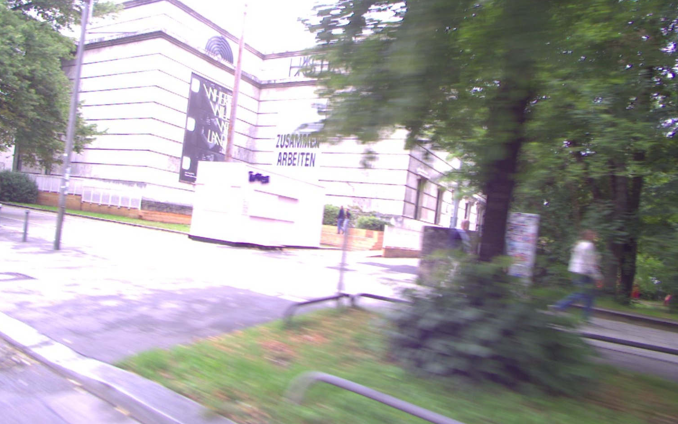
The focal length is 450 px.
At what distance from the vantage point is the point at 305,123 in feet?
12.4

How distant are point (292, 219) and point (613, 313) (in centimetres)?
1347

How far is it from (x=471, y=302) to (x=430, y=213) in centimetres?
3374

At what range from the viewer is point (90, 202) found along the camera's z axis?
30.6 meters

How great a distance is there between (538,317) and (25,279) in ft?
24.2

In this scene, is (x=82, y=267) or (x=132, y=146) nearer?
(x=82, y=267)

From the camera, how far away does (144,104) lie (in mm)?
31949

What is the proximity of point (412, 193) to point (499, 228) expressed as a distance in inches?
1166

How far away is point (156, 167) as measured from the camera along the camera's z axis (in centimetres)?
3195

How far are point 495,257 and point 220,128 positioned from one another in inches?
1366

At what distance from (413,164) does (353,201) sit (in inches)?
210

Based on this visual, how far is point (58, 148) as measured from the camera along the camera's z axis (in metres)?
20.1

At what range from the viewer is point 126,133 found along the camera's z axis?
32.8m

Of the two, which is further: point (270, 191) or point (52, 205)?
point (52, 205)

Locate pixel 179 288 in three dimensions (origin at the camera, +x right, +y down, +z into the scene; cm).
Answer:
(-277, 128, 768)

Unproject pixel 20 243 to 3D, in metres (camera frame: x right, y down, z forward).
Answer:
(-8.02, 0.77, 11.23)

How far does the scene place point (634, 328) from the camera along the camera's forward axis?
8.46 m

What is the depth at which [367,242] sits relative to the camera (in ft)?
80.6

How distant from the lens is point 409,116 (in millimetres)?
2878

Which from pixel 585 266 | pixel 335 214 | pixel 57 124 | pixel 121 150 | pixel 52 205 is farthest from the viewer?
pixel 121 150

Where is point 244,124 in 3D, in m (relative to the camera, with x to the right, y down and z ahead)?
(-8.18, -7.27, 39.18)

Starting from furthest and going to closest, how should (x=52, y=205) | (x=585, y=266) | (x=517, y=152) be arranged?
1. (x=52, y=205)
2. (x=585, y=266)
3. (x=517, y=152)

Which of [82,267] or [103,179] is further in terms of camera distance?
[103,179]
